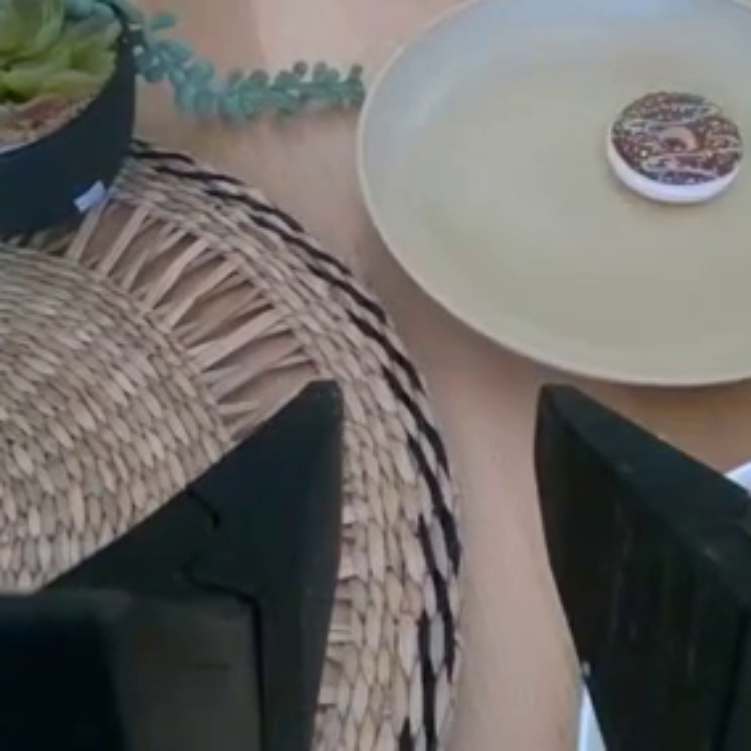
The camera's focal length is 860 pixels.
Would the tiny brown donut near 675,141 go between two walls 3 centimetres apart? no
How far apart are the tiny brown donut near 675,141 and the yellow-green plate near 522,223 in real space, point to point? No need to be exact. about 7 centimetres
